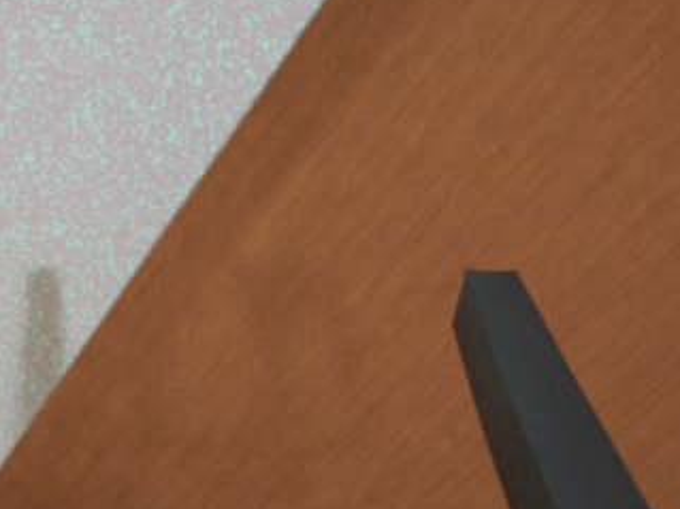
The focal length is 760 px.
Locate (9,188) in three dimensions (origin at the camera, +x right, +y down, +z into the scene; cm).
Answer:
(-10.9, -2.1, 23.8)

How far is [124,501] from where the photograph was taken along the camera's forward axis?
1.493m

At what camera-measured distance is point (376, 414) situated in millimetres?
1513

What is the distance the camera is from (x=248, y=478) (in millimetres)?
1539

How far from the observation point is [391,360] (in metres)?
1.431

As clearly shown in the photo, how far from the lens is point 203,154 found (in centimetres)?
24.9

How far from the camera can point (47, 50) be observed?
0.213 meters

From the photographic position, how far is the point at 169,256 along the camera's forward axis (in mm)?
1159

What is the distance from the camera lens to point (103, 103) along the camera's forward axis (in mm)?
228

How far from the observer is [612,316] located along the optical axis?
1503mm
